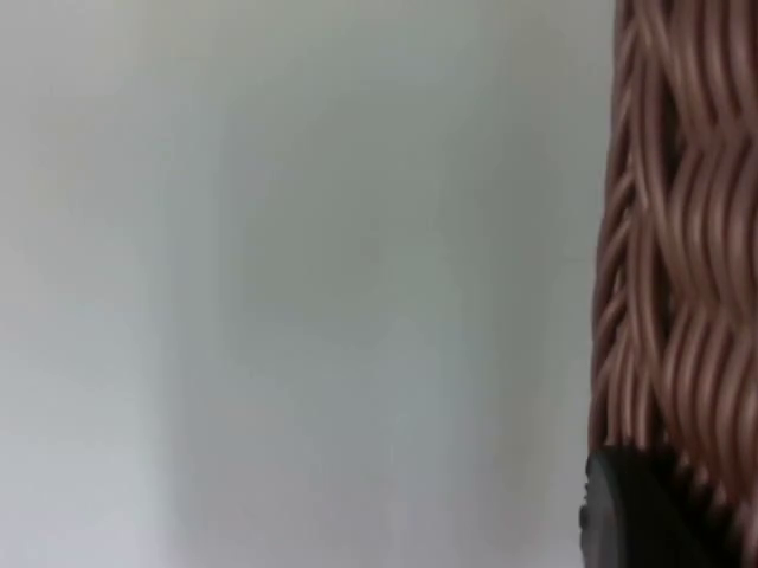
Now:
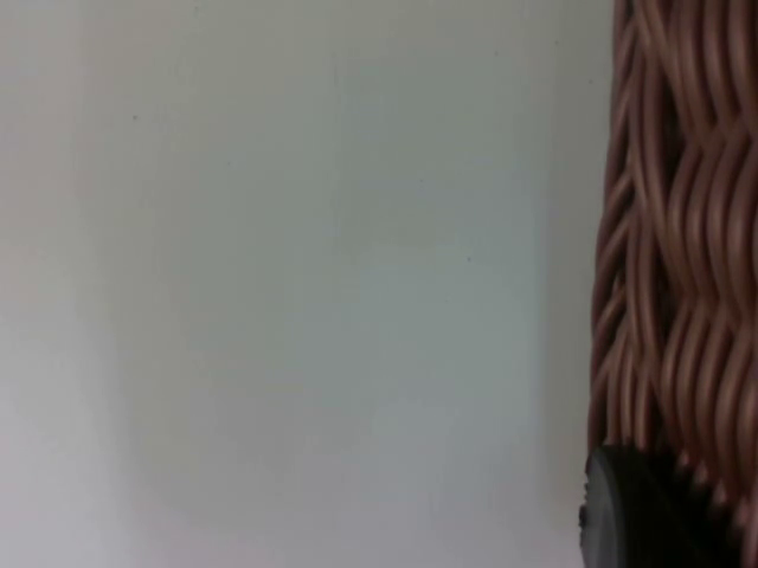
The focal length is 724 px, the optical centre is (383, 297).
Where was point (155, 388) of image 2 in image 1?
out of view
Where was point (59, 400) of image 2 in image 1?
out of view
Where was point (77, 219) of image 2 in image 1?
out of view
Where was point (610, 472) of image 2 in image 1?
on the gripper
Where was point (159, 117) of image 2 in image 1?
out of view
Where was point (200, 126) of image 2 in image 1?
out of view
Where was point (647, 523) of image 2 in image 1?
on the gripper
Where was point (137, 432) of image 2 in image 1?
out of view
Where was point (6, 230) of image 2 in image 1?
out of view
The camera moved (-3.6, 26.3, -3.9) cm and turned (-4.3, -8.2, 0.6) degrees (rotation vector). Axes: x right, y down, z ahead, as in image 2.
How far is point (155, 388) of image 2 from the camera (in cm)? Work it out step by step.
In image 1: out of view, so can't triangulate
Estimated depth ≈ 23.5 cm
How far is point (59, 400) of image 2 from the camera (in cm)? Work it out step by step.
In image 1: out of view, so can't triangulate
Estimated depth ≈ 22.6 cm
